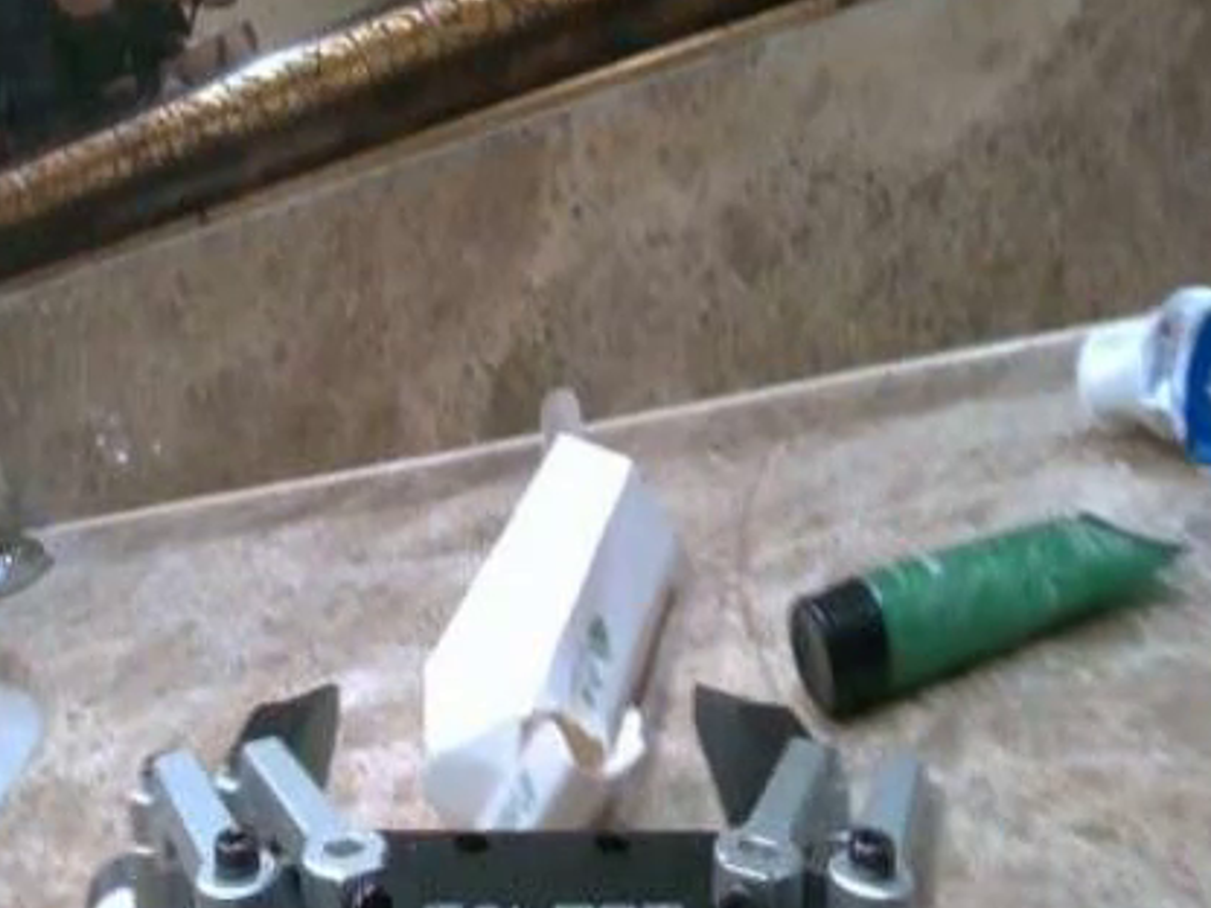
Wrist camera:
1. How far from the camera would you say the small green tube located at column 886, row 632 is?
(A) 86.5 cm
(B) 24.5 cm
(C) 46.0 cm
B
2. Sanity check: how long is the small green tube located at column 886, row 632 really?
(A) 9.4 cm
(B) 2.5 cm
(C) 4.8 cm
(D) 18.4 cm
A
